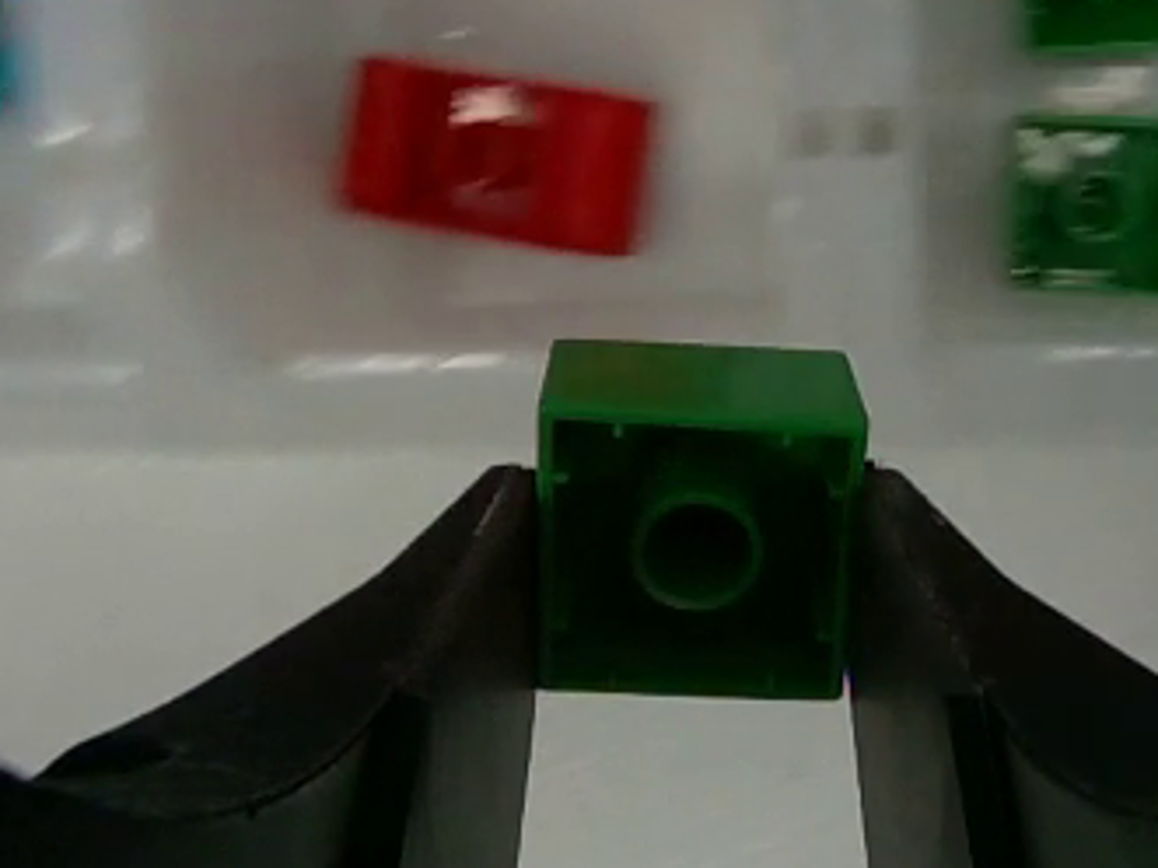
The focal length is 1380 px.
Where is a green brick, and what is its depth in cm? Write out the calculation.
Location: (697, 467)
Endpoints: (691, 694), (706, 348)
Size in the image = sqrt((706 - 691)**2 + (694 - 348)**2) = 346 px
Physical size ~ 3.6 cm
Depth = focal length * physical size / size in the image = 1380 * 3.6 / 346 = 14.4 cm
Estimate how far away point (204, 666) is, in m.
0.31
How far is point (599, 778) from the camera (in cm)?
29.8
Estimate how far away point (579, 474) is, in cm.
13.6
